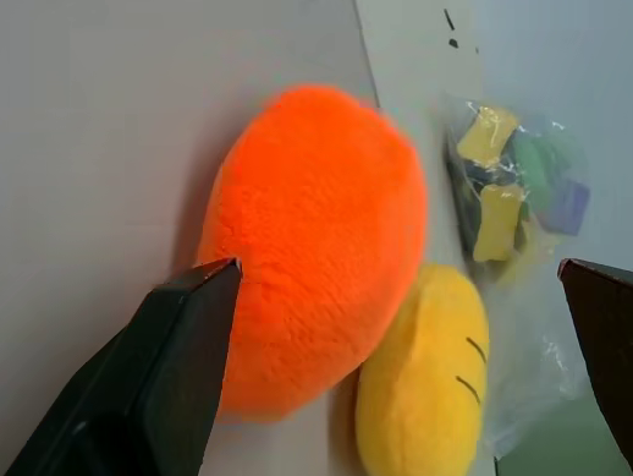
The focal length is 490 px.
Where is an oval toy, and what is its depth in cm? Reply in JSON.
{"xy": [314, 246], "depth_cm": 12.1}
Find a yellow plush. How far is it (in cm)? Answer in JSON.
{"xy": [424, 393], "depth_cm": 18.1}
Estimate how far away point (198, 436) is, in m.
0.076
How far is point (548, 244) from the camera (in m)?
0.417
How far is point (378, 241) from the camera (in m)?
0.131
